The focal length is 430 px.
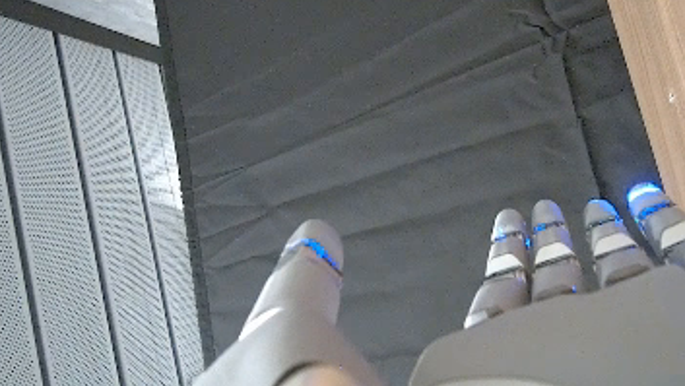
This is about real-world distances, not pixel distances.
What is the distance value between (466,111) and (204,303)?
0.616 meters

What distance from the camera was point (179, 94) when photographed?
100.0cm

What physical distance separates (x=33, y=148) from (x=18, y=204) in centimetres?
17.0

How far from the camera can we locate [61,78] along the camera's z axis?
1.653 meters

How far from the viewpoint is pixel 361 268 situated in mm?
755

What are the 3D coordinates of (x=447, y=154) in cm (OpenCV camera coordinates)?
(17.1, -5.8, 67.0)

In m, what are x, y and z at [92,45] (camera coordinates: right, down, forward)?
(-0.859, -0.489, 1.780)

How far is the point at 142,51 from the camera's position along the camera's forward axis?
1963mm

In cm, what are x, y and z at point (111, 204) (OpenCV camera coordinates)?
(-74.7, 3.4, 167.2)

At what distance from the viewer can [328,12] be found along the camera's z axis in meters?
0.798

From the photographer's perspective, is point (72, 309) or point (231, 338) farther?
point (72, 309)

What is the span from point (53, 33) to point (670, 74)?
6.090 ft

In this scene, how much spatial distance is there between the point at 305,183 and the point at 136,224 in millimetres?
1117

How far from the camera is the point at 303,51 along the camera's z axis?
32.59 inches

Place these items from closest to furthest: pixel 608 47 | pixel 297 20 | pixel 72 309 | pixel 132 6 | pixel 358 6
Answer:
pixel 608 47 < pixel 358 6 < pixel 297 20 < pixel 72 309 < pixel 132 6

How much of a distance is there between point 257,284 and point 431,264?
351 mm

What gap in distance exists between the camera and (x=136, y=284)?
1664 millimetres

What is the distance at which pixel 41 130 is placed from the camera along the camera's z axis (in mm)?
1559

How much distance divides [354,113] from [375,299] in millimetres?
299

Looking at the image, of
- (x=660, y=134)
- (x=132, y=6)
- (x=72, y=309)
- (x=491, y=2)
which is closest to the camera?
(x=660, y=134)

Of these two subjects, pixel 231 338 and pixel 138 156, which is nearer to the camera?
pixel 231 338

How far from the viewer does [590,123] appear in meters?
0.541

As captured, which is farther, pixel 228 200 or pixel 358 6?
pixel 228 200
